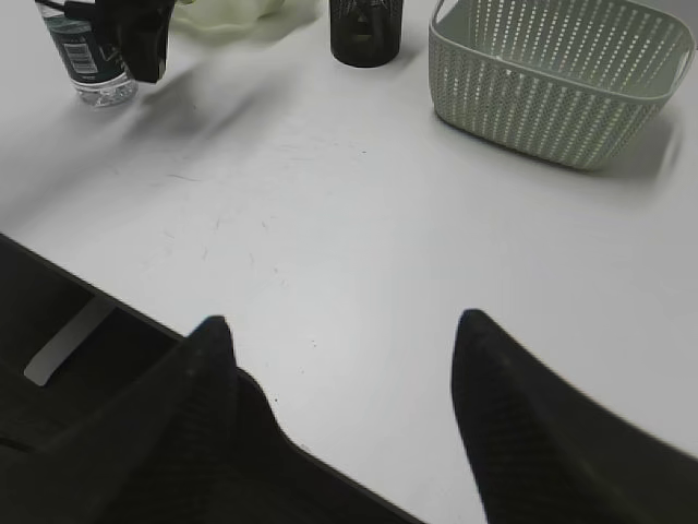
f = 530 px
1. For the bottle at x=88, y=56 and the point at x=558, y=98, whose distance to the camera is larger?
The bottle at x=88, y=56.
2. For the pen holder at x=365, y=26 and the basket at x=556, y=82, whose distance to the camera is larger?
The pen holder.
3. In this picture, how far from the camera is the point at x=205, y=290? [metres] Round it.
About 0.40 m.
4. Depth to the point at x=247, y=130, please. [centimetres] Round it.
About 51 cm.
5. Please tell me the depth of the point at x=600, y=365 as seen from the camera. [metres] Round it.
About 0.36 m.
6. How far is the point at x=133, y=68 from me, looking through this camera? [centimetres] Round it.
About 46 cm.
